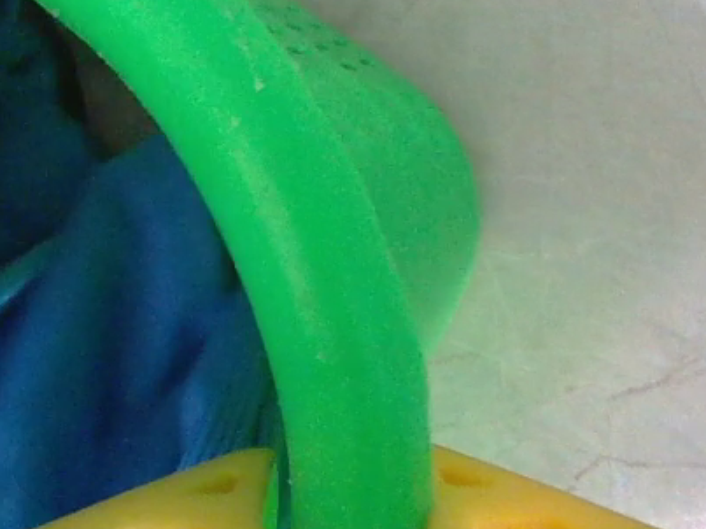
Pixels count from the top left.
i need the depth for the point at (309, 407)
approx. 6.5 cm

Would you say the point at (692, 18) sits under 6 cm away from the camera? Yes or no?
no

Is the point at (326, 244) less than 10 cm out from the lens? Yes or no?
yes

